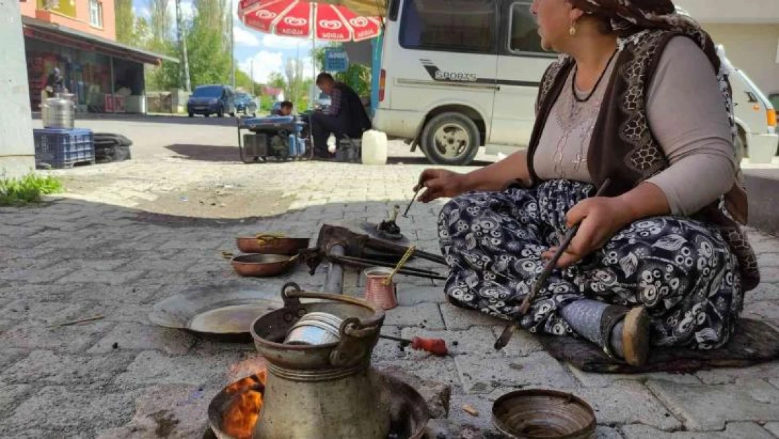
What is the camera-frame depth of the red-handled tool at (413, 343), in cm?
224.0
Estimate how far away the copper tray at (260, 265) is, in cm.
329.9
